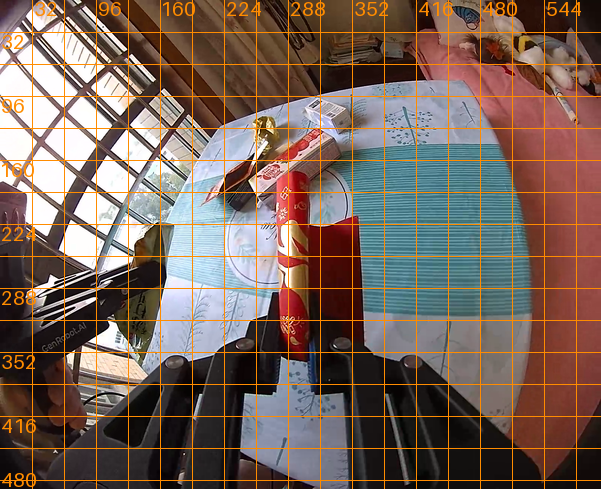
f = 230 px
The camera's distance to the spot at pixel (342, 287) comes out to 13.0 centimeters.
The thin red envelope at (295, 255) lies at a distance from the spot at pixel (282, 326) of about 3.0 centimeters.
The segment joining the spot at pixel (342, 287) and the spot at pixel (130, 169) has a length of 79.9 centimeters.
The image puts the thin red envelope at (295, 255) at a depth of 9.7 centimeters.
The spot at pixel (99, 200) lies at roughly 52.8 centimeters from the camera.
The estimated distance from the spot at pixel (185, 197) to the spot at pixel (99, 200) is 35.5 centimeters.
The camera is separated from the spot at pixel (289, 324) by 8.9 centimeters.
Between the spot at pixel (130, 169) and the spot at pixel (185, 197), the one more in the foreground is the spot at pixel (185, 197).
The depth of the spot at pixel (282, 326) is 9.0 centimeters.
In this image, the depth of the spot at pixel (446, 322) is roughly 17.3 centimeters.
